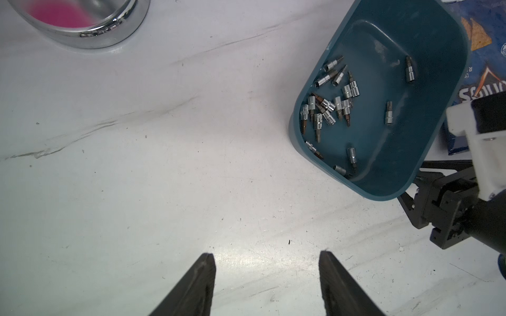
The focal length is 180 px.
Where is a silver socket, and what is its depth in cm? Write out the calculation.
Location: (389, 114)
Edge pixels: (388, 101), (388, 124)
Size in pixels = 124 - 101 = 23 px
Real size ≈ 3.5 cm
Depth = focal length × real size / size in pixels = 180 × 3.5 / 23 = 27.4 cm
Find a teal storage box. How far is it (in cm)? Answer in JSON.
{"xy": [385, 30], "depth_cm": 27.1}
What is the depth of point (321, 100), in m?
0.25
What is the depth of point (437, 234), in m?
0.18
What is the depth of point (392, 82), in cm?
27.8
